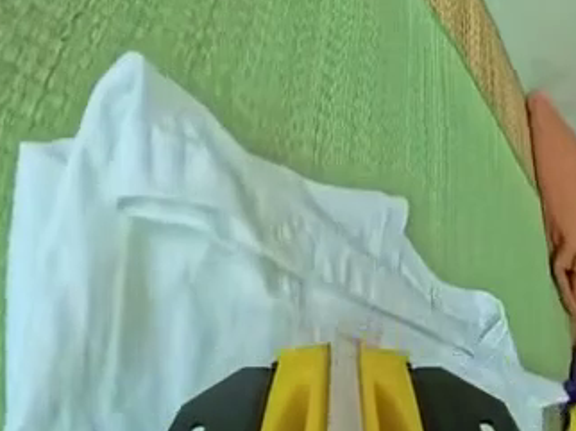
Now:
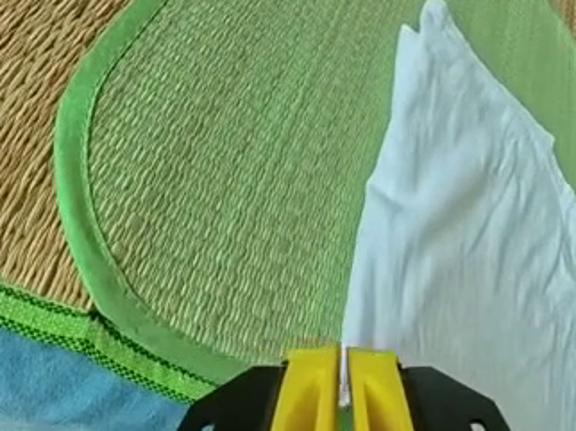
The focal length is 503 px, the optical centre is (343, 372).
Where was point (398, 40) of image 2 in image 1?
[31, 188]
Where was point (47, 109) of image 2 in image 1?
out of view
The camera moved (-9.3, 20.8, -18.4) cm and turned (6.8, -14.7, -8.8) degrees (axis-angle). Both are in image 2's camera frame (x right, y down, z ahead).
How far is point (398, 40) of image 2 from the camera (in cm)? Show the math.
In image 1: (31, 188)
Lens distortion: too large to triangulate
Depth: about 34.3 cm
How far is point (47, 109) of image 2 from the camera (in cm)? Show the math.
In image 1: out of view, so can't triangulate
Depth: about 17.4 cm
